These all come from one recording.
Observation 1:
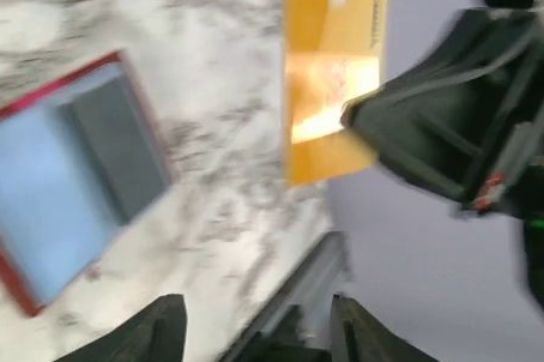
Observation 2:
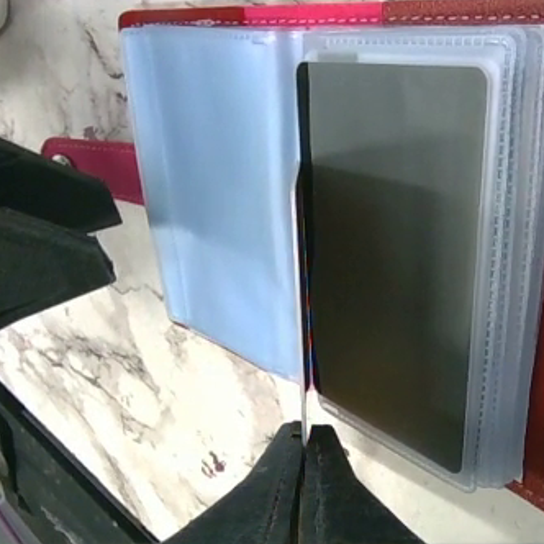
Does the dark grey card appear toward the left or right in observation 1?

left

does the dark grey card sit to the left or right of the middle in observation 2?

right

